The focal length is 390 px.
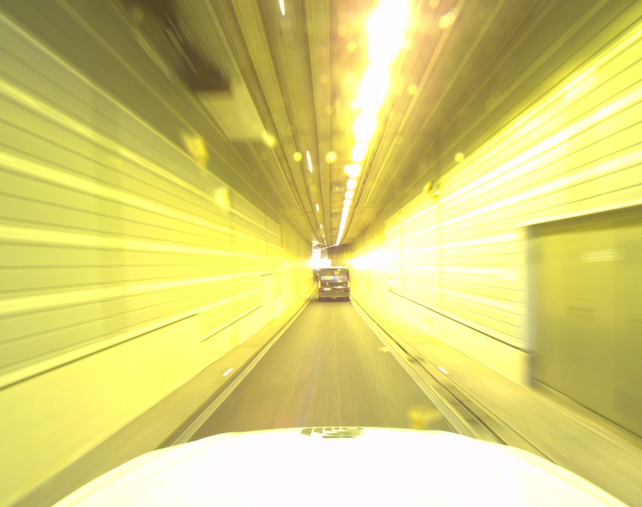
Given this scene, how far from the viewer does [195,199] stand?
6663mm

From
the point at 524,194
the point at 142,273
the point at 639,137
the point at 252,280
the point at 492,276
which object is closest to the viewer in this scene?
the point at 639,137

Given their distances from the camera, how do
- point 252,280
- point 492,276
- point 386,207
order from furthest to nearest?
point 386,207 → point 252,280 → point 492,276

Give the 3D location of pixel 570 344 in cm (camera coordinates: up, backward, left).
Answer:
(-104, -432, -286)

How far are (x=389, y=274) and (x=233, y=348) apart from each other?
970 centimetres

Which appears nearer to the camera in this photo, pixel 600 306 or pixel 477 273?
pixel 600 306

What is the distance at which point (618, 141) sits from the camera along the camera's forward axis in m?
3.47

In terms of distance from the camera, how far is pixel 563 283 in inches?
176

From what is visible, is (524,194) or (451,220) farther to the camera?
(451,220)

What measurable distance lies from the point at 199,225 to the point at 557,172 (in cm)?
540

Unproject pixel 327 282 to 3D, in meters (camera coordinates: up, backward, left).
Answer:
(-1.85, -23.93, -0.43)

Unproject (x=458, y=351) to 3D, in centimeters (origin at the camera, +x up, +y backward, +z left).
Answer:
(-200, -777, -283)

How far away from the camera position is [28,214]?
2961 millimetres

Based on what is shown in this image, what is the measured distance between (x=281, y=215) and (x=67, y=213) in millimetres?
15681

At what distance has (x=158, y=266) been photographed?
517cm

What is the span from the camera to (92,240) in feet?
12.3

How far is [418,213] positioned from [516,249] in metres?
5.93

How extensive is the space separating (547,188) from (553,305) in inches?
55.4

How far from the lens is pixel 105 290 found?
12.8ft

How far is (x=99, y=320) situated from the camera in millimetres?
3784

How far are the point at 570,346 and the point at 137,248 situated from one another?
516 centimetres

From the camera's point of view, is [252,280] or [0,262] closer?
[0,262]

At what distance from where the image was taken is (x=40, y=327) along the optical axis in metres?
2.99
